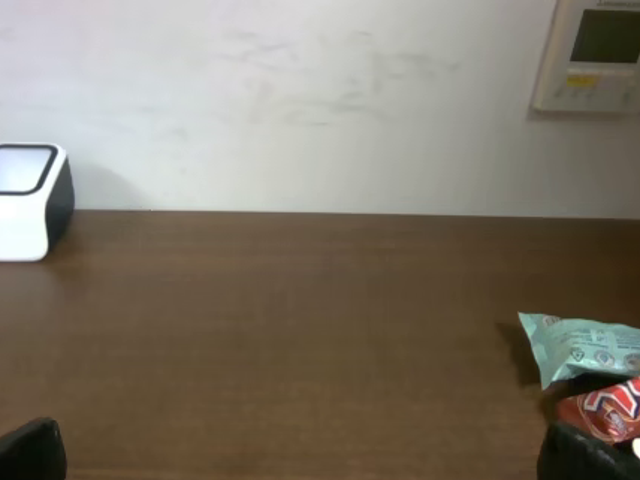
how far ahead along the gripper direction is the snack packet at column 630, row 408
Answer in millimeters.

159 mm.

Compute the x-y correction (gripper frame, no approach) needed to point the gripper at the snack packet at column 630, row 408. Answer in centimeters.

Right 19.9 cm, down 12.7 cm.

